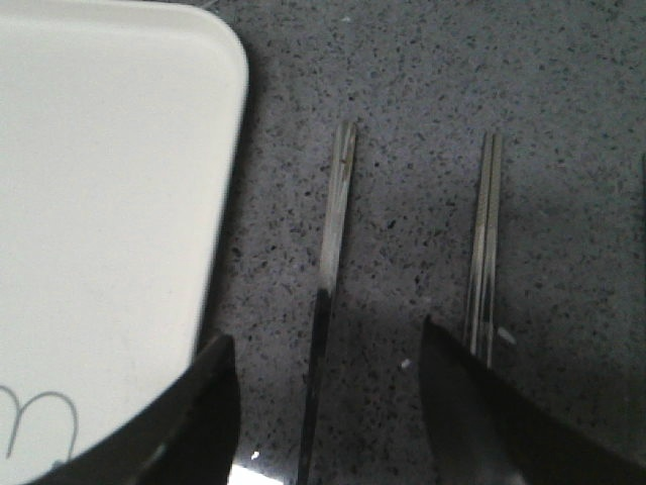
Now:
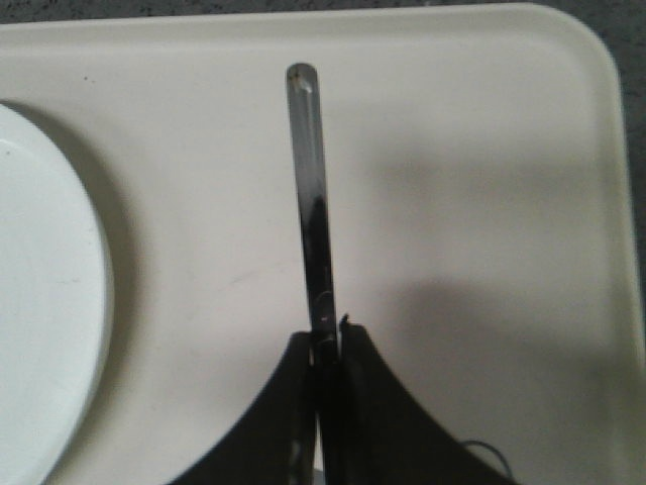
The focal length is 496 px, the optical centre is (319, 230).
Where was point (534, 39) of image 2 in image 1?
[184, 33]
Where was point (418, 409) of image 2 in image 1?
on the gripper
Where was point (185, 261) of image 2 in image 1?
out of view
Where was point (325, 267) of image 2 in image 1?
moved
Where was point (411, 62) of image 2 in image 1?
[81, 40]
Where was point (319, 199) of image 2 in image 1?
moved
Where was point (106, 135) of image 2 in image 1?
out of view
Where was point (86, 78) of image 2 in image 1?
out of view
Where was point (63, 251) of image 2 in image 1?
out of view
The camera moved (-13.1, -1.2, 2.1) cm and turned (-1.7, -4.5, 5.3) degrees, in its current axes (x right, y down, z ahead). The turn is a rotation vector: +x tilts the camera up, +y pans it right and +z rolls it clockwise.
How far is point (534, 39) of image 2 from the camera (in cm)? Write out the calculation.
Match in image 1: (184, 33)
Lens distortion: small
Without the rotation = (184, 33) rotated by (1.7, 4.5, -5.3) degrees = (206, 31)
Parallax in x = 206 - 534 = -328 px
Pixels from centre = 206 - 319 = -113 px
Depth = (focal length * move right - pixels from centre * move ahead) / parallax = (496 * (-13.1) - (-113) * 2.1) / (-328) = (-6497.6 - (-237.3)) / (-328) = -6260.3 / (-328) = 19.1 cm
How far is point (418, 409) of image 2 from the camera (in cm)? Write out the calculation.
Match in image 1: it moves with the camera, so can't triangulate
Depth by eye ≈ 7.9 cm
